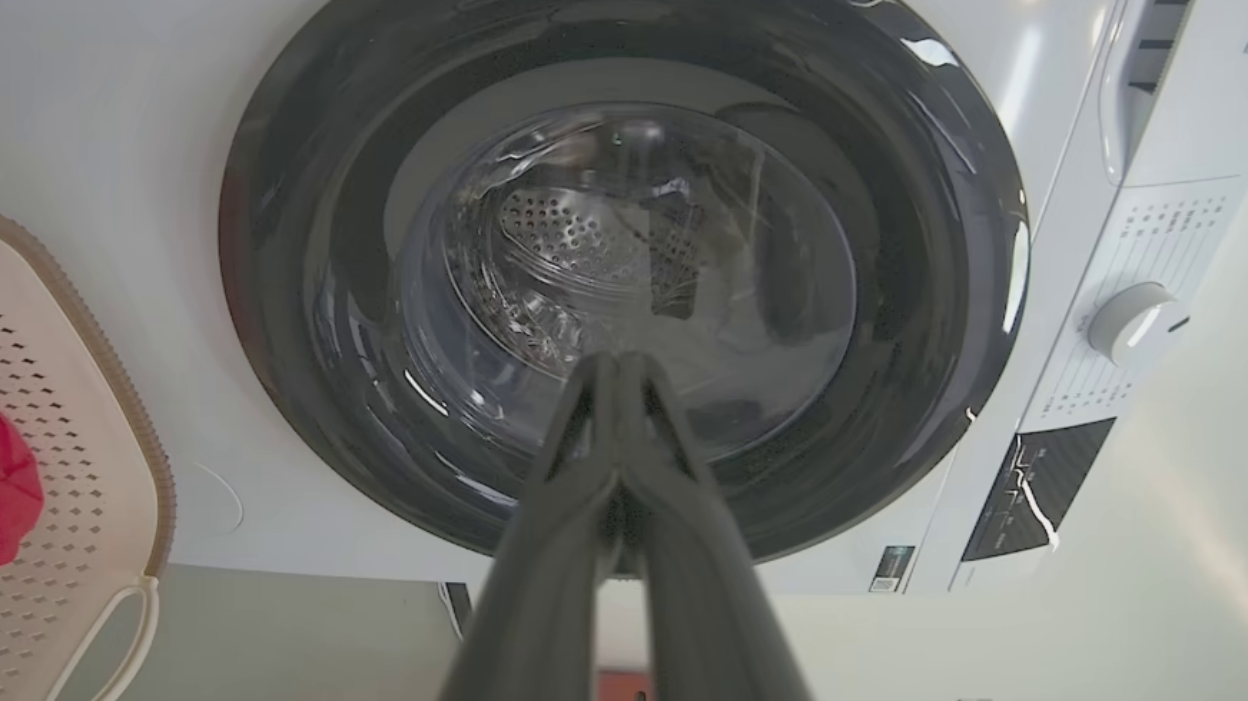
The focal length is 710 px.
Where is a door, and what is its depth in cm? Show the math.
Position in the image: (312, 248)
Endpoints: (219, 218), (1015, 239)
Apparent size = √((1015 − 219)² + (239 − 218)²) = 796 px
Physical size ≈ 49.8 cm
Distance = focal length × physical size ÷ apparent size = 710 × 49.8 ÷ 796 = 44.4 cm
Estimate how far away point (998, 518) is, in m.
0.621
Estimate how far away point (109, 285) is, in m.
0.512
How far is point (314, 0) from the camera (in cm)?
39.9
